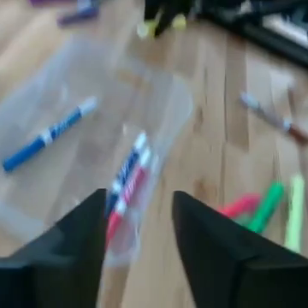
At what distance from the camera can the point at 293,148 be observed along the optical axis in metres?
0.459

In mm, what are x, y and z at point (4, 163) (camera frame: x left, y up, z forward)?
(139, -9, 242)

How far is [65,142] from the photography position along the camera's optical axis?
0.295 m

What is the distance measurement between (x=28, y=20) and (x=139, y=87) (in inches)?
7.32

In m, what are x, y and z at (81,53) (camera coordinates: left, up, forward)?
(0.103, 0.143, 0.385)

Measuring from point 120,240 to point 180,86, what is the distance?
0.260 m

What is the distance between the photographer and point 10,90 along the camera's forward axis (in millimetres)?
303

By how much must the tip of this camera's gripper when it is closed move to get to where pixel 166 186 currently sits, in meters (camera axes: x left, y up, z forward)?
(-0.017, -0.017, 0.210)

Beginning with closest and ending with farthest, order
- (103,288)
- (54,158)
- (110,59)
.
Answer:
(103,288)
(54,158)
(110,59)

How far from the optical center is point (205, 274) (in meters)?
0.079

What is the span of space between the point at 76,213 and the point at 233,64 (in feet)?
1.690

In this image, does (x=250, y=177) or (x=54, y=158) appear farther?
(x=250, y=177)

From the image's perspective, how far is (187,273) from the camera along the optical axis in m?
0.092

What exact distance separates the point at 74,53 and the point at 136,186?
21.7 cm

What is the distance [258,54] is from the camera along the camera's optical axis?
0.594 meters

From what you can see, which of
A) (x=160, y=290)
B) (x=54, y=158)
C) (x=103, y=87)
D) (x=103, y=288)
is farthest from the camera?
(x=103, y=87)

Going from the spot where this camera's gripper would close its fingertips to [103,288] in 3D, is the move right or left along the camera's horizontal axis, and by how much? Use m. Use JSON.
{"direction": "left", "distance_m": 0.041}

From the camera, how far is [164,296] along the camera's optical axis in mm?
253

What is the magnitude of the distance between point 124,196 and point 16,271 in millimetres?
243

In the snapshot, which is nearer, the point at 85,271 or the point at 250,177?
the point at 85,271

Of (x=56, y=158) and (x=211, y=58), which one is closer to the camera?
(x=56, y=158)

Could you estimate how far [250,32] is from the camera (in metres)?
0.602

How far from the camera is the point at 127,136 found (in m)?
0.336

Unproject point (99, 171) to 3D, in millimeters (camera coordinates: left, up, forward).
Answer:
(59, -19, 294)

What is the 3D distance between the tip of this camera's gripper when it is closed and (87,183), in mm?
183

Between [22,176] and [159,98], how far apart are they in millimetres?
219

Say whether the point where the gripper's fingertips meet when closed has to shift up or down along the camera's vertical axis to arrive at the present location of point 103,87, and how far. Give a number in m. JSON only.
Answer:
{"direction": "up", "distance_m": 0.108}
